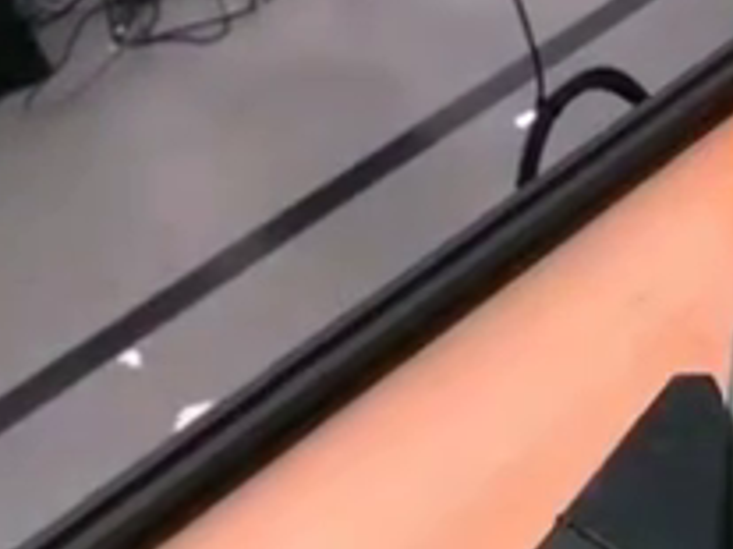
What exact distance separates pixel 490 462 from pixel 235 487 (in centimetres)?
9.1

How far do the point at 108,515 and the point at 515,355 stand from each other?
0.15 m

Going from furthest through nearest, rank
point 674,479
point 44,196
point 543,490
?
point 44,196
point 543,490
point 674,479

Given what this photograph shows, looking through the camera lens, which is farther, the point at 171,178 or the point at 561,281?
the point at 171,178

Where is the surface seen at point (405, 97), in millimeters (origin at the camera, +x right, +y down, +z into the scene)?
(80, -332, 2177)

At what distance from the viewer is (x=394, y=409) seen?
1.399 ft

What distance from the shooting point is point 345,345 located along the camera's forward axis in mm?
434

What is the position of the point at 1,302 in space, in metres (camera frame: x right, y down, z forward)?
(-0.585, 0.045, 2.076)

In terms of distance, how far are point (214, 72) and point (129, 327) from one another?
0.70 metres

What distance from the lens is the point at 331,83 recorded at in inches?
89.86

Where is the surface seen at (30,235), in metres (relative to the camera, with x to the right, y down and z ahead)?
(-0.572, -0.071, 2.190)

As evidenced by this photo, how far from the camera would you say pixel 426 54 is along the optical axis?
2270 mm

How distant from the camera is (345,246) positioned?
1.92 meters

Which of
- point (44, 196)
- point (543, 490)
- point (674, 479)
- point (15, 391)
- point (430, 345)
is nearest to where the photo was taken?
point (674, 479)

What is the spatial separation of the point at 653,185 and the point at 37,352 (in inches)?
63.88

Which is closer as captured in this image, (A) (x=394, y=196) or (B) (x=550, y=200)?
(B) (x=550, y=200)

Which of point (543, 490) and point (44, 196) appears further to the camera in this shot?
point (44, 196)

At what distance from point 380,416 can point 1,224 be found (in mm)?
1930

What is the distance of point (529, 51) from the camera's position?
2.18m

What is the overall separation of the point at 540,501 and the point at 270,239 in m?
1.63

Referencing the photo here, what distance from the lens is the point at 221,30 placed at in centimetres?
253.5

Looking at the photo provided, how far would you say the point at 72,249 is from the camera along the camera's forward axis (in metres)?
2.13

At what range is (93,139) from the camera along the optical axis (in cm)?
235.6
